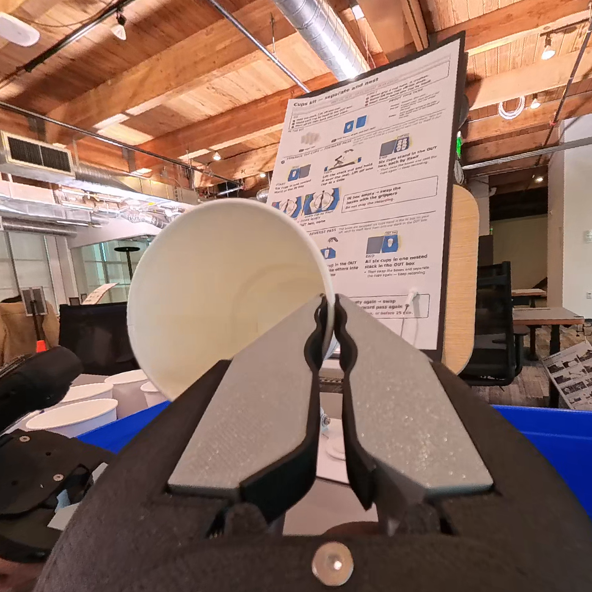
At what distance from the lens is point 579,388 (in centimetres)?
180.2

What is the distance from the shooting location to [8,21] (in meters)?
2.91

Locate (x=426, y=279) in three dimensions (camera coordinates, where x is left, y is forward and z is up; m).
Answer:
(-0.150, 0.370, 0.016)

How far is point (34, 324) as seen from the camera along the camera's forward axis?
4.01 metres

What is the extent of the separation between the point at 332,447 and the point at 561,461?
276 millimetres

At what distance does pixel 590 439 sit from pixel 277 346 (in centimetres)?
35.9

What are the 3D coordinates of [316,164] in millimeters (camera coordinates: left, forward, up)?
(-39, 542, 196)

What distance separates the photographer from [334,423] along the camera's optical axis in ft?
1.85

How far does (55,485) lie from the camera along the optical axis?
23.6 centimetres

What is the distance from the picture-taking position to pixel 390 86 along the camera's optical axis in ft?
1.70

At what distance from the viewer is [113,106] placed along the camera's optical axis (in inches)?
171.08

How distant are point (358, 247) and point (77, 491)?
366mm

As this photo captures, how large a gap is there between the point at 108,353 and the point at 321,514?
84.39 inches

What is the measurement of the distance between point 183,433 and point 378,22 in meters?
3.13

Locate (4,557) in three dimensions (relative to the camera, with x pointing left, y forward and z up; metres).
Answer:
(0.166, 0.203, -0.153)

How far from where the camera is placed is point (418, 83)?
1.603 feet

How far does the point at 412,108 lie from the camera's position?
1.561 ft
